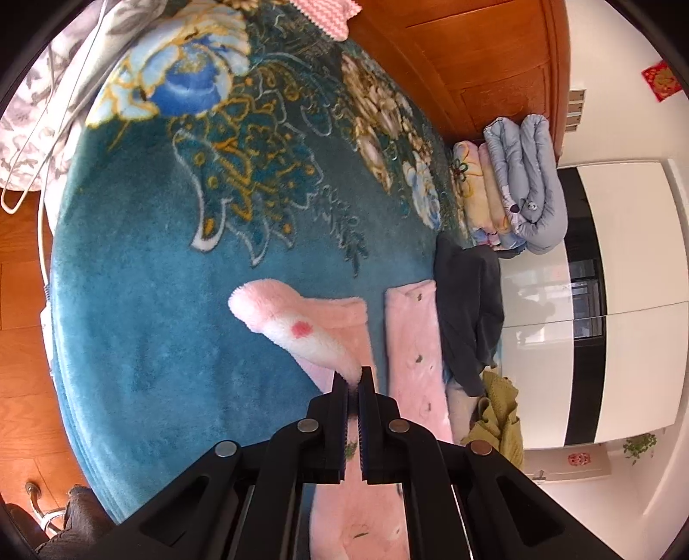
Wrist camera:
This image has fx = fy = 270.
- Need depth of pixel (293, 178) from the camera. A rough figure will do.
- The camera is 0.21 m from pixel (293, 178).
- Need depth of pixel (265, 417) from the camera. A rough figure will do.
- The camera is 0.16 m from pixel (265, 417).
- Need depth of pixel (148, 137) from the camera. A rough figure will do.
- The camera is 0.10 m from pixel (148, 137).
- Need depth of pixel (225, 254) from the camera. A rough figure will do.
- The camera is 0.15 m from pixel (225, 254).
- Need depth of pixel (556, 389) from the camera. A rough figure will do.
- The camera is 1.41 m from pixel (556, 389).
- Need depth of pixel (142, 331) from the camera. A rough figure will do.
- The camera is 0.11 m from pixel (142, 331).
